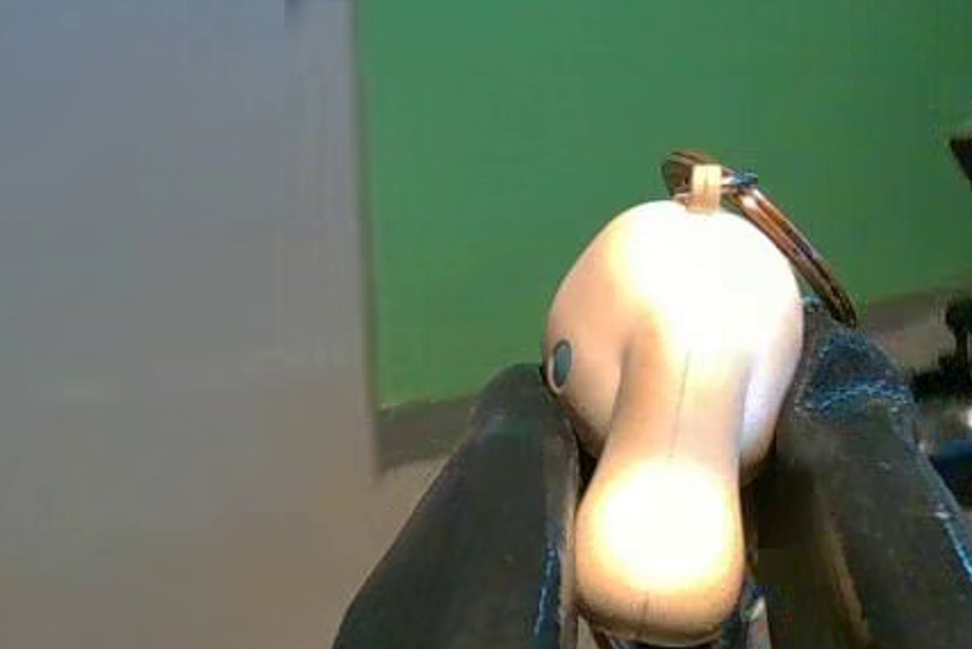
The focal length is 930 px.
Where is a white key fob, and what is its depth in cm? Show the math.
Pixel: (670, 354)
Edge pixels: (544, 373), (774, 430)
Apparent size = √((774 - 544)² + (430 - 373)²) = 237 px
Physical size ≈ 2.2 cm
Depth = focal length · physical size / apparent size = 930 · 2.2 / 237 = 8.6 cm
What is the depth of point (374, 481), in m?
0.595
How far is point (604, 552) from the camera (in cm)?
7.6
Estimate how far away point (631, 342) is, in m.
0.082
